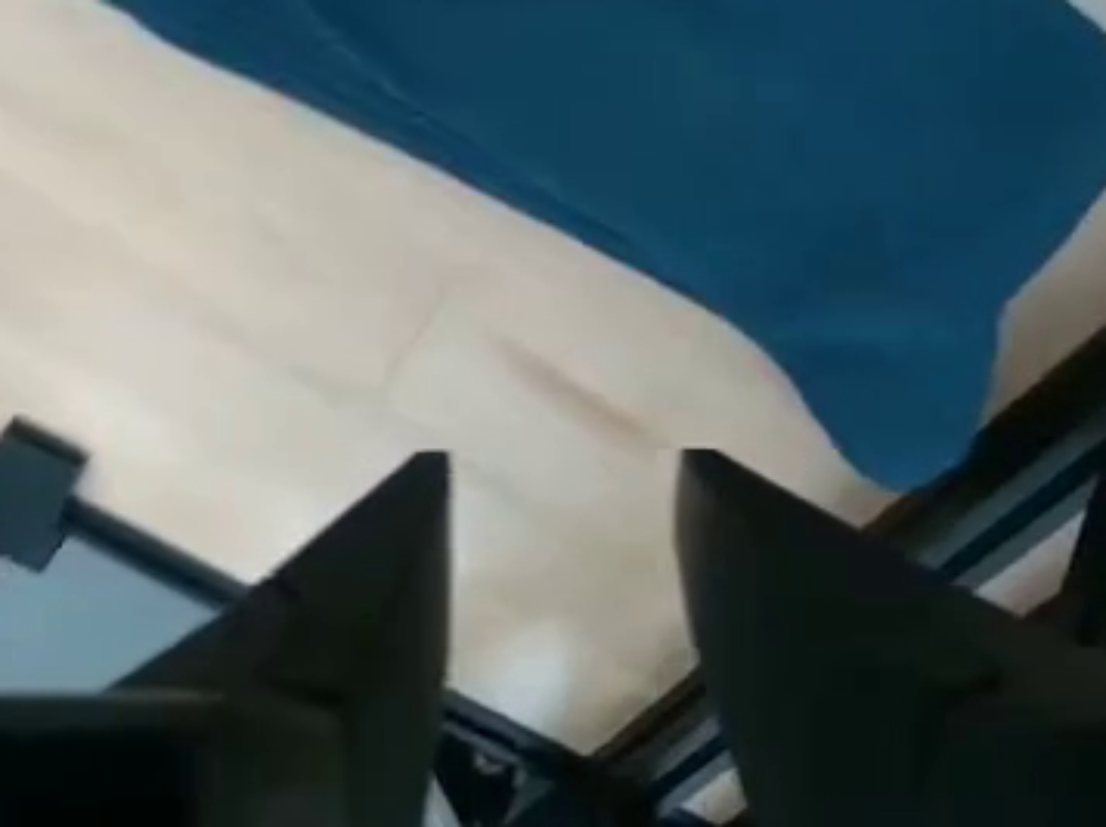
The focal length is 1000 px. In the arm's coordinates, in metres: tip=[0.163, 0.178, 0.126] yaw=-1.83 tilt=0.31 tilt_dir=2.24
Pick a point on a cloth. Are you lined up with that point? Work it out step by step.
Cloth: pixel (614, 35)
Going straight down, the gripper lands at: (626, 82)
Error right in the image ≈ -0.004 m
Error up in the image ≈ 0.009 m
Image right, in the arm's axes = (cos(yaw), sin(yaw)) = (cos(-1.83), sin(-1.83)) = (-0.256, -0.967)
Image up, in the arm's axes = (-sin(yaw), cos(yaw)) = (0.967, -0.256)
Move = error right × image right + error up × image up = -0.004 × (-0.256, -0.967) + 0.009 × (0.967, -0.256) = (0.010, 0.002) m
New position = tip + move = (0.163, 0.178) + (0.010, 0.002) = (0.173, 0.180) m
Distance to move = √(0.010² + 0.002²) = 0.010 m
Lined up (within 0.02 m)? 0.010 < 0.02, so yes
